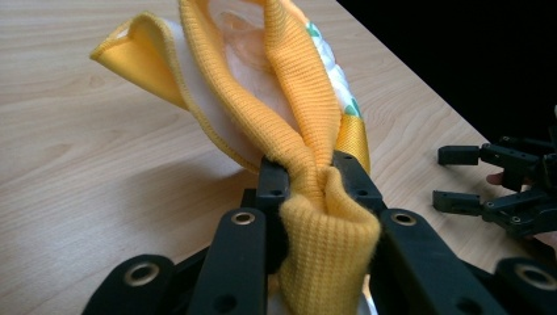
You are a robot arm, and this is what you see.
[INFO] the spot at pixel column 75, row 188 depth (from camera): 7.4 inches
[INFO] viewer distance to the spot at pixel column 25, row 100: 8.3 inches
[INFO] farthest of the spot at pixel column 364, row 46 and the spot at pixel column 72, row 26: The spot at pixel column 364, row 46
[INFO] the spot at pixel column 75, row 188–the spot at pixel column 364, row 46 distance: 16.2 inches
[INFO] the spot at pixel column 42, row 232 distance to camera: 6.6 inches
